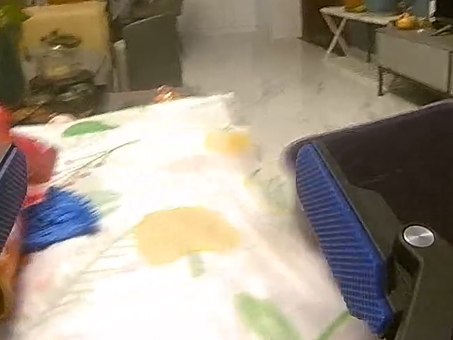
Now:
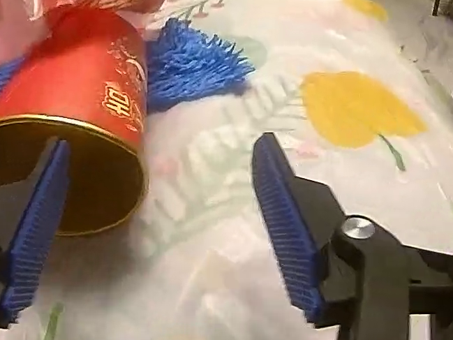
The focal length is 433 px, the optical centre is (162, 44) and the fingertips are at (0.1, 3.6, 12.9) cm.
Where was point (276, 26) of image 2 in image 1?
[136, 178]
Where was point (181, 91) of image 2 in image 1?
[53, 236]
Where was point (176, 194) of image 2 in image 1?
[41, 299]
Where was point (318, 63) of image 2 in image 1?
[160, 203]
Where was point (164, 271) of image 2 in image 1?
out of view
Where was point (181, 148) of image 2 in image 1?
[50, 272]
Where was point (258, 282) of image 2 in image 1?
out of view
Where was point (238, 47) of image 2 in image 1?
[97, 201]
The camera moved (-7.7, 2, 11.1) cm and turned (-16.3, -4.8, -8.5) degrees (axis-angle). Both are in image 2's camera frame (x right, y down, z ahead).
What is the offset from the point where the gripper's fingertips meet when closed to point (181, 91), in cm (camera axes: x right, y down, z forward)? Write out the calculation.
Same point in image 1: (53, 236)
Lens distortion: too large to triangulate
Depth by eye ≈ 20.8 cm
Right of the camera = (x − centre x) × depth ÷ focal length = (181 − 162) × 20.8 ÷ 433 = 0.9 cm
Down from the camera = (y − centre y) × depth ÷ focal length = (91 − 44) × 20.8 ÷ 433 = 2.3 cm
Offset = (right, down, depth) − fingertips = (0.9, 2.3, 20.8) − (0.1, 3.6, 12.9) = (0.8, -1.3, 7.9) cm
Between the fingers? no
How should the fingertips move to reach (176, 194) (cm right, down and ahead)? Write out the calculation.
Same point in image 1: (41, 299)
Lens distortion: too large to triangulate
Depth by eye ≈ 15.7 cm
Right of the camera ≈ 0.5 cm
Down from the camera ≈ 5.7 cm
Offset = (right, down, depth) − fingertips = (0.5, 5.7, 15.7) − (0.1, 3.6, 12.9) = (0.4, 2.1, 2.8) cm
Between the fingers? no
